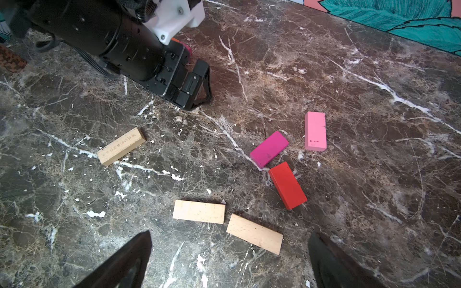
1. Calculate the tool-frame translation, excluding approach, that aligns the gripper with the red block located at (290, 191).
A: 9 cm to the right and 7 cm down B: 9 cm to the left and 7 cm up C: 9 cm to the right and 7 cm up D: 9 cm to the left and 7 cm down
A
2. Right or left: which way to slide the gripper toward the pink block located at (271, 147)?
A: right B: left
A
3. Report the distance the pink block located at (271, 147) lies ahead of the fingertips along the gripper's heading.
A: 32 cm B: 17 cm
B
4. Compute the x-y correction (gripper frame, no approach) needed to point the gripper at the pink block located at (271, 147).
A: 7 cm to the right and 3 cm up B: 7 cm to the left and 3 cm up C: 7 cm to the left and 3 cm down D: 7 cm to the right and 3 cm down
D
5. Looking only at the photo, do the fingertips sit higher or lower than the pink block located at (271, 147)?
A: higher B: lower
B
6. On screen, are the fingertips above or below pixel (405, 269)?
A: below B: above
B
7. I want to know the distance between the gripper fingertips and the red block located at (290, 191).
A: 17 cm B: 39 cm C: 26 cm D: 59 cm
A
